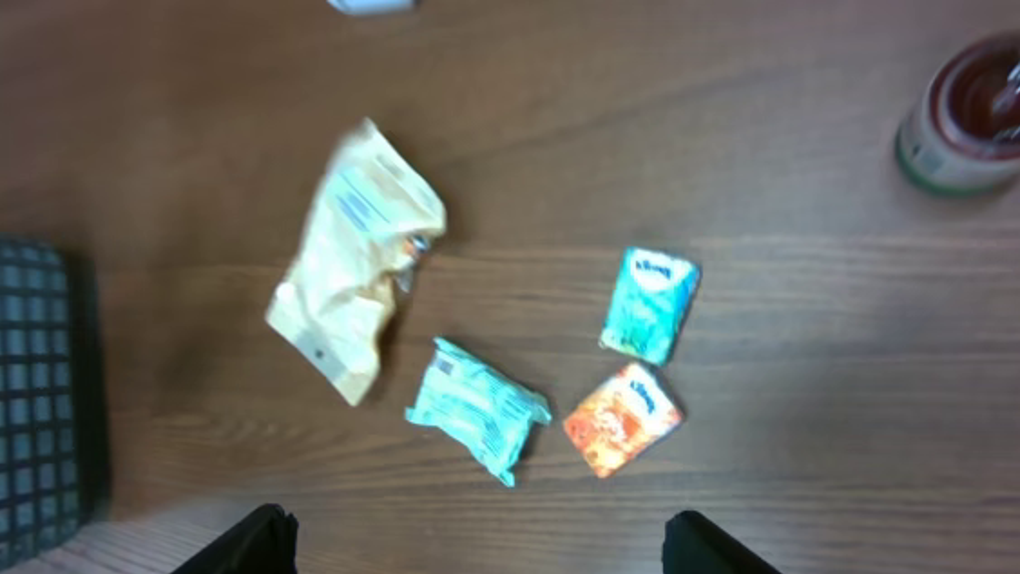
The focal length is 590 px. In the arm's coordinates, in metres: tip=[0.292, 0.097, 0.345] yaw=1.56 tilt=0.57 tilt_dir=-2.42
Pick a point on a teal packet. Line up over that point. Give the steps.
Teal packet: at (473, 404)
Spot straight below the gripper: (693, 367)
Gap right in the image ≈ -0.165 m
Gap up in the image ≈ -0.035 m
Image right, in the arm's axes = (cos(yaw), sin(yaw)) = (cos(1.56), sin(1.56)) = (0.011, 1.000)
Image up, in the arm's axes = (-sin(yaw), cos(yaw)) = (-1.000, 0.011)
Move = gap right × image right + gap up × image up = -0.165 × (0.011, 1.000) + (-0.035) × (-1.000, 0.011) = (0.033, -0.165) m
Goal = tip + move = (0.292, 0.097) + (0.033, -0.165) = (0.325, -0.068) m
Length of the move = √(0.033² + (-0.165)²) = 0.168 m
Lined up to begin with (within 0.02 m)? 0.168 ≥ 0.02, so no
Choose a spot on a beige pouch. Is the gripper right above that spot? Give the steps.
Beige pouch: at (374, 229)
Spot straight below the gripper: (693, 367)
Gap right in the image ≈ -0.238 m
Gap up in the image ≈ 0.104 m
Image right, in the arm's axes = (cos(yaw), sin(yaw)) = (cos(1.56), sin(1.56)) = (0.011, 1.000)
Image up, in the arm's axes = (-sin(yaw), cos(yaw)) = (-1.000, 0.011)
Move = gap right × image right + gap up × image up = -0.238 × (0.011, 1.000) + 0.104 × (-1.000, 0.011) = (-0.107, -0.237) m
Goal = tip + move = (0.292, 0.097) + (-0.107, -0.237) = (0.185, -0.140) m
Length of the move = √((-0.107)² + (-0.237)²) = 0.260 m
Lined up (within 0.02 m)? 0.260 ≥ 0.02, so no
